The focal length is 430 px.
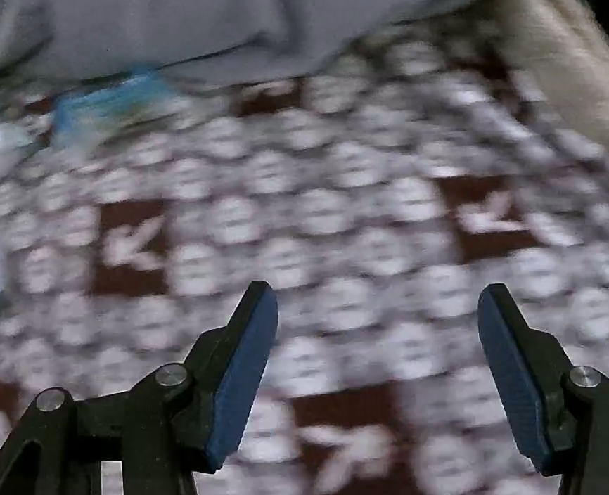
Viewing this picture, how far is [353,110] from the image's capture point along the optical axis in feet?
0.822

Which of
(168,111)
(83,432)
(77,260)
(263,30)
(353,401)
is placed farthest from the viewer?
(168,111)

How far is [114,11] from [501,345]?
0.902 feet

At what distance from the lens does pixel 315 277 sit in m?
0.212

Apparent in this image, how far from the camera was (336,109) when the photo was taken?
248mm

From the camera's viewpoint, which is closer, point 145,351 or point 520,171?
point 145,351

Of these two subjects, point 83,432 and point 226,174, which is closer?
point 83,432

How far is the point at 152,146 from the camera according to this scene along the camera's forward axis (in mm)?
258

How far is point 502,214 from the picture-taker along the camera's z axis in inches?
8.64

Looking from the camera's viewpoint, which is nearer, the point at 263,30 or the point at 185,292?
the point at 185,292

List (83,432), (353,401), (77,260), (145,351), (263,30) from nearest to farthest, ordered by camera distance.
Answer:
1. (83,432)
2. (353,401)
3. (145,351)
4. (77,260)
5. (263,30)

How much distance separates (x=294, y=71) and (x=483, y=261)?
0.163 metres

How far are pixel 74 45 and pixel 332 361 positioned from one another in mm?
255

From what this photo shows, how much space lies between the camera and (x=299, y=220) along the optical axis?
0.749 ft

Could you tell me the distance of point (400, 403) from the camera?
17.4cm

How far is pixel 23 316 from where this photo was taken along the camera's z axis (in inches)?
8.21

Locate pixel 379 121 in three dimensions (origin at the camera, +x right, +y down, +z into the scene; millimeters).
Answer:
(43, -74, 245)

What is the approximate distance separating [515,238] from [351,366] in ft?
0.356

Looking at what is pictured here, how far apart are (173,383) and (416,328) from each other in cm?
13.4

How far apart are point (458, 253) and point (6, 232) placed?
0.914 ft

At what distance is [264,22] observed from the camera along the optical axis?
0.791 feet

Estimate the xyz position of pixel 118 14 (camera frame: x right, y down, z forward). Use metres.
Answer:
(-0.125, -0.140, 0.229)

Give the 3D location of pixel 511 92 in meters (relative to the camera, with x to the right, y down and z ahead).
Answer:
(0.129, -0.096, 0.237)
